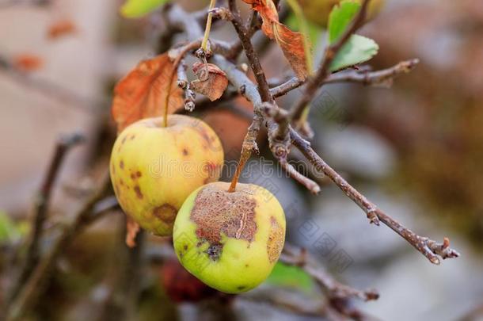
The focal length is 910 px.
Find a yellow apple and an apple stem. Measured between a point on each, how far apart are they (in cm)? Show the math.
Yellow apple: at (162, 167), depth ≈ 43.9 cm
Apple stem: at (172, 77), depth ≈ 45.1 cm
Gap across the image ≈ 4.5 cm
Depth gap = 45.1 - 43.9 = 1.2 cm
Straight-line distance = √(gap across the image² + depth gap²) = √(4.5² + 1.2²) = 4.7 cm
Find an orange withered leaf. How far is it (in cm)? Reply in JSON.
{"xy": [146, 92], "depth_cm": 50.5}
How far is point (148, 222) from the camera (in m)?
0.451
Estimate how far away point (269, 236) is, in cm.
41.6
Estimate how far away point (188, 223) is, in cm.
41.9
